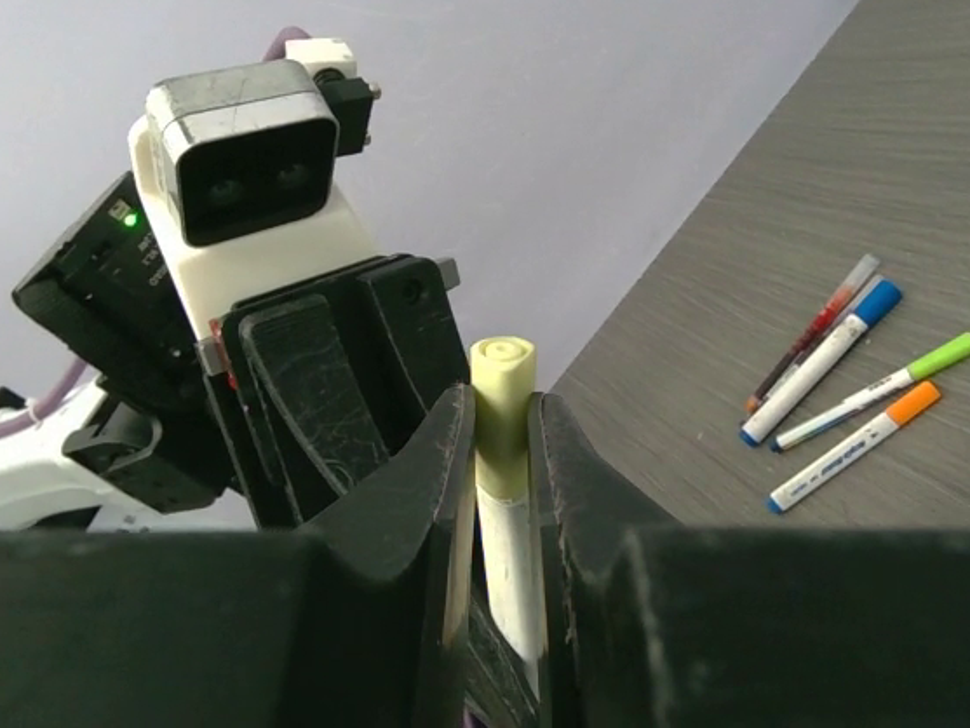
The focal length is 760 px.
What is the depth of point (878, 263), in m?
0.53
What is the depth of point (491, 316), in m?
0.79
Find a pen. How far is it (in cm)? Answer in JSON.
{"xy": [916, 401], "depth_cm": 43.8}
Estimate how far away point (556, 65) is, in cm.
74.2
